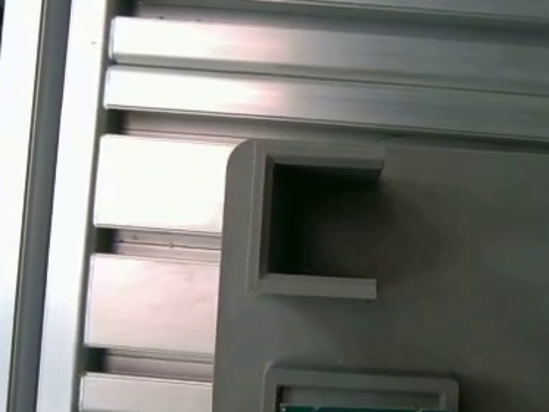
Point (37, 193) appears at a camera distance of 205mm.
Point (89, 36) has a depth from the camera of 207mm.
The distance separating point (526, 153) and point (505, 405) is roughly 83mm.
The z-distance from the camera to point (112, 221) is 200mm.
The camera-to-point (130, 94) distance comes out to 205mm.
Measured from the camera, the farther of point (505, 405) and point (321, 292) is point (505, 405).
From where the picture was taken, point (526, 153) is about 191mm away.
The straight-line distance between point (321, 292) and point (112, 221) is 87mm.
